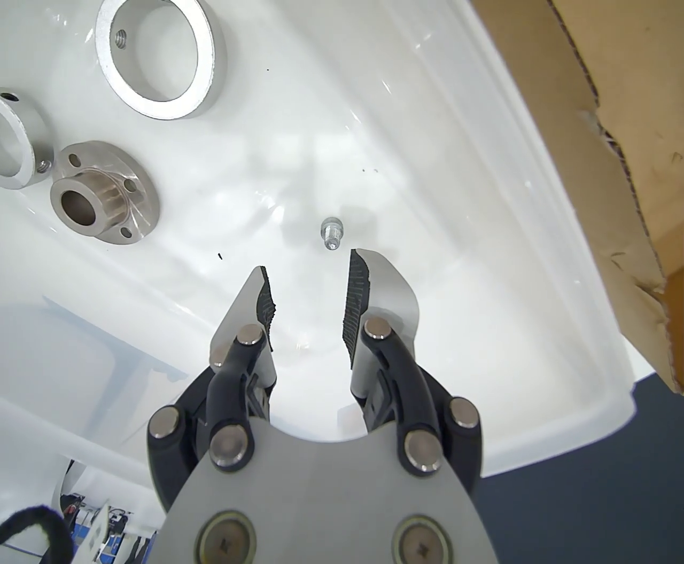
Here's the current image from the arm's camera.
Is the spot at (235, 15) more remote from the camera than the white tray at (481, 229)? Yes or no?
no

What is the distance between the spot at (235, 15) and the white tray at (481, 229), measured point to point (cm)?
15.3 cm

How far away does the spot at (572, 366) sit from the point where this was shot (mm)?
206 mm

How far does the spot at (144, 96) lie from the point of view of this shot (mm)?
102 mm

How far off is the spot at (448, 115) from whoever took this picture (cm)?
11.1 cm

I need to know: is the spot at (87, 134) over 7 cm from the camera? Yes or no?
yes

